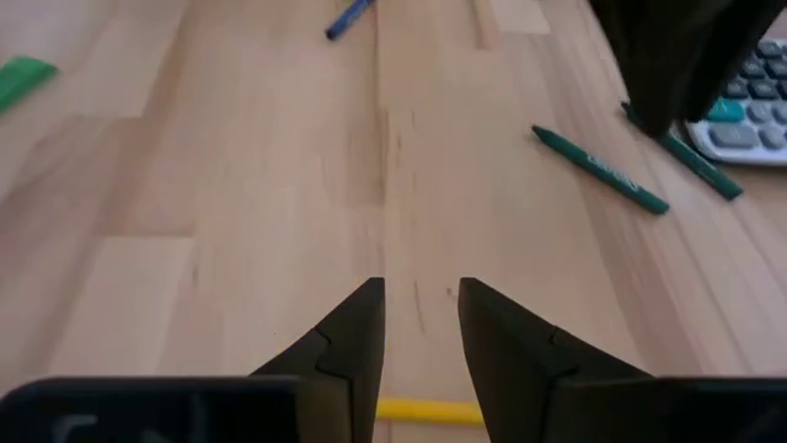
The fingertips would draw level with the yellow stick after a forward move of 24 mm.
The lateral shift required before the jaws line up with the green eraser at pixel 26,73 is 227 mm left.
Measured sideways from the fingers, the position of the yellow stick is 5 mm left.
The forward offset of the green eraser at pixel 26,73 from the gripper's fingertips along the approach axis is 154 mm.
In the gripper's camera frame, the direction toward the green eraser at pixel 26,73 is up.
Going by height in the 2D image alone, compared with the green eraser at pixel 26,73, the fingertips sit lower.
